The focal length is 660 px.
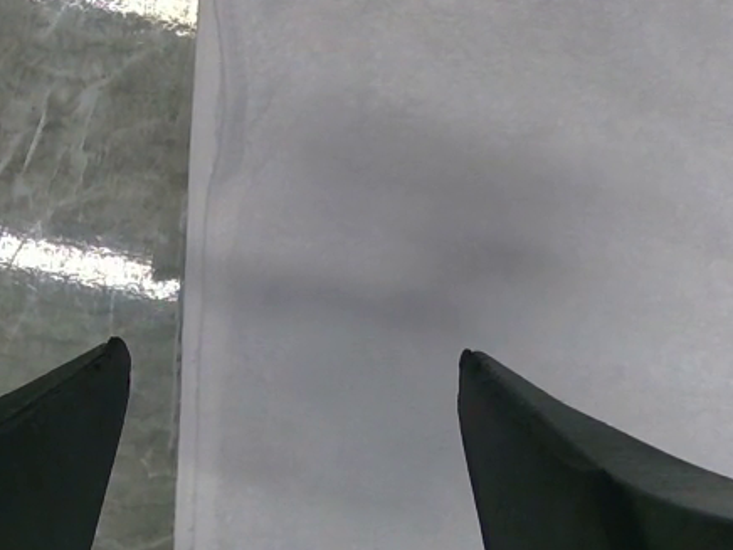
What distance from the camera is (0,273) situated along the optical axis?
219mm

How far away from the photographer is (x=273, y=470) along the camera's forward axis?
25.5 centimetres

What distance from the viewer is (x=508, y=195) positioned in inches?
9.44

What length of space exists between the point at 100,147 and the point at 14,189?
3.3 cm

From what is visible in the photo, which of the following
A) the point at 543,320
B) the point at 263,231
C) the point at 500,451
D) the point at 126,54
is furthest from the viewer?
the point at 543,320

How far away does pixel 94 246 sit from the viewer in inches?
8.74

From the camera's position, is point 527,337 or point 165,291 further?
point 527,337

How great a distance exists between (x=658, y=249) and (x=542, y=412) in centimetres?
17.0

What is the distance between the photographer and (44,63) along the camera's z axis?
20.4cm

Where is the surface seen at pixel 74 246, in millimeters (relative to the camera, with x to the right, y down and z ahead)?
(-101, -10, 221)

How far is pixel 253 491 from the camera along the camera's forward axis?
257 millimetres

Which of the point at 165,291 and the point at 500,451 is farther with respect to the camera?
the point at 165,291

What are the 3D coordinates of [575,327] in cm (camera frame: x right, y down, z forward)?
(8.0, 2.0, 25.7)

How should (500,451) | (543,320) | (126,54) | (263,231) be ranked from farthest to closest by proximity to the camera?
(543,320)
(263,231)
(126,54)
(500,451)

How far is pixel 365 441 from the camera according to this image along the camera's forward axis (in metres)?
0.258

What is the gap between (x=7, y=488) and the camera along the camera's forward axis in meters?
0.090

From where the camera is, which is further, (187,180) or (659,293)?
(659,293)

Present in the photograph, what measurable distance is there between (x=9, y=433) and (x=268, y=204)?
0.146 meters

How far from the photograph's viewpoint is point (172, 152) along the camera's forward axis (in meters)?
0.218

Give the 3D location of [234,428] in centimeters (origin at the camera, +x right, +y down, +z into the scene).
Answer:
(-5.1, 5.9, 24.8)

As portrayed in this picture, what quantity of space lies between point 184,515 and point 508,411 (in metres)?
0.187

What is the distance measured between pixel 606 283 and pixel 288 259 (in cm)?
12.0

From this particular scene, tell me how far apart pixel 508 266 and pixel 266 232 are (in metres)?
0.090
